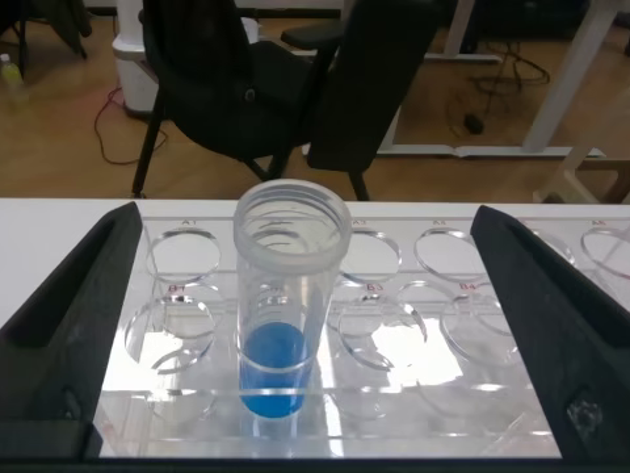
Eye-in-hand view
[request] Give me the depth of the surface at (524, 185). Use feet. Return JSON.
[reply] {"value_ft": 5.2}
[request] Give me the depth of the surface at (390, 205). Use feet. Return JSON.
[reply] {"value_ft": 1.0}
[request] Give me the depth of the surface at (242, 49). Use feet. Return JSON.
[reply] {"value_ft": 2.3}
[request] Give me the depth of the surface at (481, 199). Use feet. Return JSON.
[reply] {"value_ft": 5.0}
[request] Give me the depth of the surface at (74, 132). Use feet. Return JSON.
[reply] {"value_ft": 5.3}
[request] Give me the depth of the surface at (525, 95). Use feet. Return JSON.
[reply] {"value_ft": 7.1}
